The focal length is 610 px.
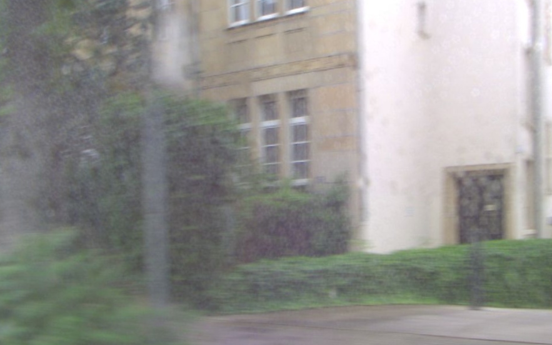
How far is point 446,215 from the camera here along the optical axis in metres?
18.9

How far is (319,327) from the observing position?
775cm

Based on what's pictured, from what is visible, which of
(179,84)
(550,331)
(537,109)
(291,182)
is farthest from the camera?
(537,109)

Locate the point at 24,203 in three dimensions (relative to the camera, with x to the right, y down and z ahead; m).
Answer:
(-2.21, 0.27, 5.55)

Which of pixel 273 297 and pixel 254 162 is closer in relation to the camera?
pixel 273 297

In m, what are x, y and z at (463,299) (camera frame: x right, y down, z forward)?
(3.64, 2.34, 11.53)

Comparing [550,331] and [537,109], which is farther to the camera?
[537,109]

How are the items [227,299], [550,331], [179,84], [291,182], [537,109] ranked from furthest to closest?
[537,109] > [291,182] > [227,299] > [550,331] > [179,84]

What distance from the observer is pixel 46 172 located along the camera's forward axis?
571cm

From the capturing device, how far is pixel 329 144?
14572mm

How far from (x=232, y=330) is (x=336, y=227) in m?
6.48

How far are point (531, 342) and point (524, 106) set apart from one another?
47.4ft

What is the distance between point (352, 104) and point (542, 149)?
8892mm

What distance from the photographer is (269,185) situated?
1563 cm

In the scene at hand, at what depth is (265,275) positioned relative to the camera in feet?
31.7

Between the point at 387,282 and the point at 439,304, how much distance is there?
1211mm

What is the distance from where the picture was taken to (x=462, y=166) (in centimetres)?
1873

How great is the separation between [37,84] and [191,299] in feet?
13.6

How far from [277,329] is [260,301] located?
1775mm

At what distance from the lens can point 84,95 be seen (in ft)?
38.5

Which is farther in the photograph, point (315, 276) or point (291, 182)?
point (291, 182)

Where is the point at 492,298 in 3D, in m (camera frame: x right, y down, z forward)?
(4.35, 2.41, 11.89)

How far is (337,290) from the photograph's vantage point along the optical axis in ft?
33.5
